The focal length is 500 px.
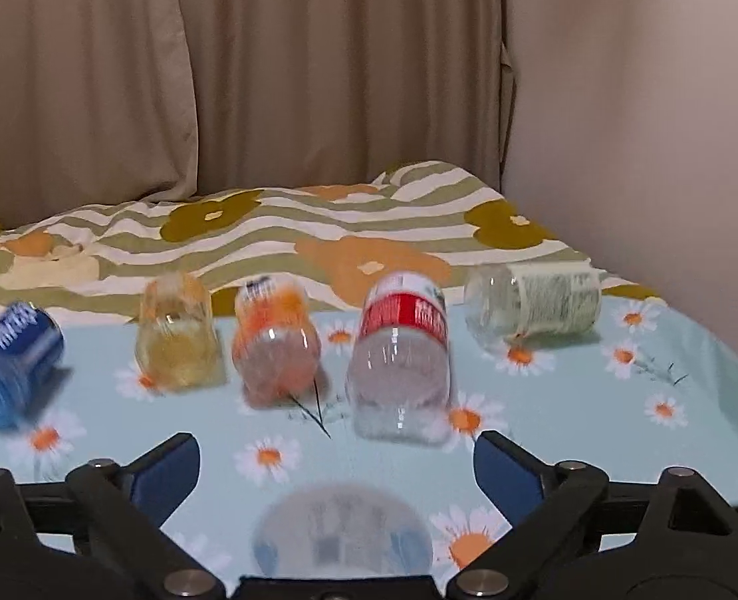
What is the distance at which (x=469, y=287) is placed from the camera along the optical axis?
1.377 feet

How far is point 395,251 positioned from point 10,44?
1.328 meters

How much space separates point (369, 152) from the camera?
1589 mm

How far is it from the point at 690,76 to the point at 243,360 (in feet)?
3.174

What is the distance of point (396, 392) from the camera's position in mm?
293

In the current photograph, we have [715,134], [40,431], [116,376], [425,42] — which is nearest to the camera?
[40,431]

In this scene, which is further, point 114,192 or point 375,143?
point 375,143

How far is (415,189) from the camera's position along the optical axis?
4.415 ft

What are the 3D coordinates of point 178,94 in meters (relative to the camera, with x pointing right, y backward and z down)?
(-0.503, -1.191, -0.564)

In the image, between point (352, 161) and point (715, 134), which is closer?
point (715, 134)

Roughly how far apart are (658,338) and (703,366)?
6.5 cm

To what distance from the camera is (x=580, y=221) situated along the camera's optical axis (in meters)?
1.186

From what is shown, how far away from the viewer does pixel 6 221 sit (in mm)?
1348

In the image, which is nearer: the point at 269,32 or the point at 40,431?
the point at 40,431

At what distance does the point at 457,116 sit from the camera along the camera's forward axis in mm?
1519

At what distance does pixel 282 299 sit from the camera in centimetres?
34.4

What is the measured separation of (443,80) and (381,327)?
140.1 cm

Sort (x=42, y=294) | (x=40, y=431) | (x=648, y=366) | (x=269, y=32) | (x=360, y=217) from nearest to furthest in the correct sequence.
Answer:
(x=40, y=431), (x=648, y=366), (x=42, y=294), (x=360, y=217), (x=269, y=32)

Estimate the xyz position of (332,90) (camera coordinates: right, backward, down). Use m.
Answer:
(-0.105, -1.423, -0.641)

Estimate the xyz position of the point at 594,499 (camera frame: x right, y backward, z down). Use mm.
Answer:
(44, -84, 38)

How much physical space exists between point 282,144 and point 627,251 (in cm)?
103.0

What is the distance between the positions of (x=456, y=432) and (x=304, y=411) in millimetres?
102

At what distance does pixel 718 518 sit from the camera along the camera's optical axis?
0.240 feet
